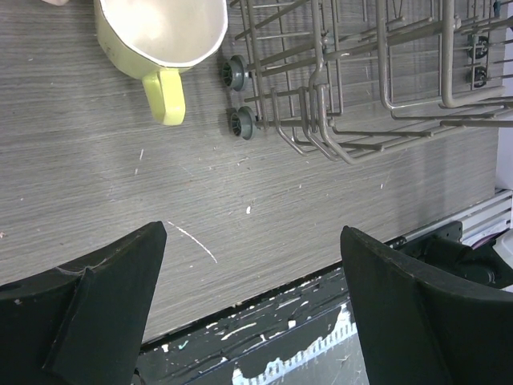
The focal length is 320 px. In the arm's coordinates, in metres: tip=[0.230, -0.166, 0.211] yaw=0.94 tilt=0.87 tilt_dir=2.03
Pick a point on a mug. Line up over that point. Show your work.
Mug: at (154, 39)
Spot straight below the gripper: (159, 185)
Gap right in the picture ≈ -0.005 m
Gap up in the picture ≈ 0.139 m
Picture right, in the arm's axes = (cos(yaw), sin(yaw)) = (cos(0.94), sin(0.94)) = (0.590, 0.808)
Picture up, in the arm's axes = (-sin(yaw), cos(yaw)) = (-0.808, 0.590)
Move = gap right × picture right + gap up × picture up = -0.005 × (0.590, 0.808) + 0.139 × (-0.808, 0.590) = (-0.115, 0.078) m
New position = tip + move = (0.230, -0.166) + (-0.115, 0.078) = (0.115, -0.088) m
Distance to move = √((-0.115)² + 0.078²) = 0.139 m
Already lined up (within 0.02 m)? 0.139 ≥ 0.02, so no
